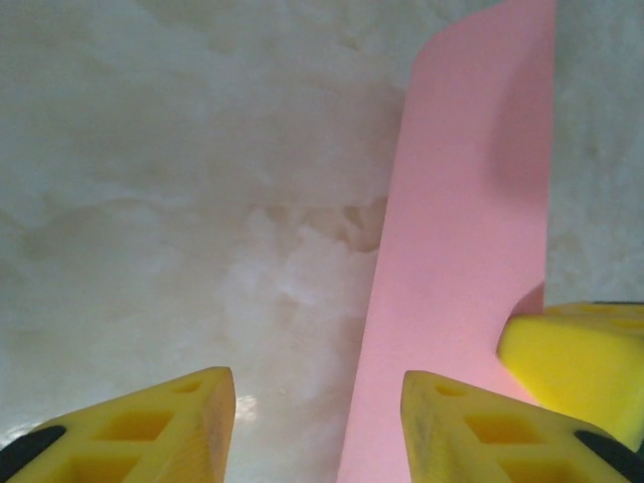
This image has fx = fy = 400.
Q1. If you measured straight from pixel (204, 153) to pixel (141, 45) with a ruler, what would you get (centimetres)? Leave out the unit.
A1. 3.6

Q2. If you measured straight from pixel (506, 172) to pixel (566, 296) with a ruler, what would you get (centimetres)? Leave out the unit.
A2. 22.8

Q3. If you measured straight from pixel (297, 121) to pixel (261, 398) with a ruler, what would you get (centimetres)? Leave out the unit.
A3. 11.0

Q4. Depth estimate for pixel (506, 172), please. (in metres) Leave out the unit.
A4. 0.123

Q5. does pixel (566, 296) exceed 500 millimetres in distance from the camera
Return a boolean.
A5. False

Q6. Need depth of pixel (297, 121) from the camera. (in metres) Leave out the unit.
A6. 0.152

